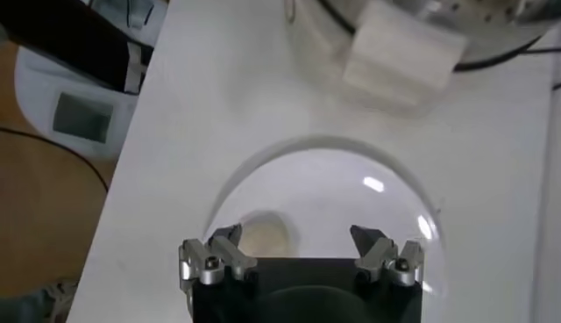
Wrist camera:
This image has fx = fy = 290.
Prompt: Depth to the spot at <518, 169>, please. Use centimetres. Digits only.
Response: 41.8

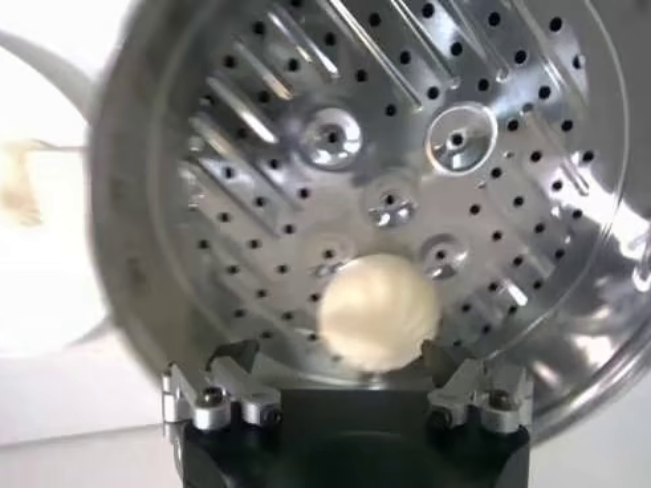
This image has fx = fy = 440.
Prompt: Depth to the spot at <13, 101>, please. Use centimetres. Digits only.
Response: 36.1

